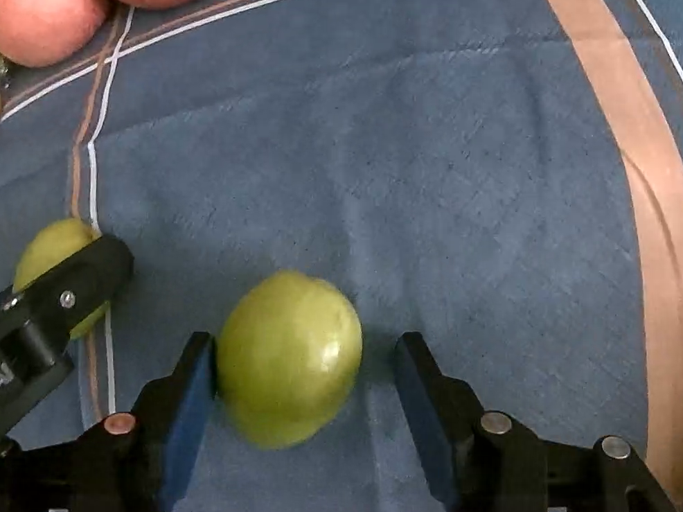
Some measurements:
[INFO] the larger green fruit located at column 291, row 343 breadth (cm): 3.8
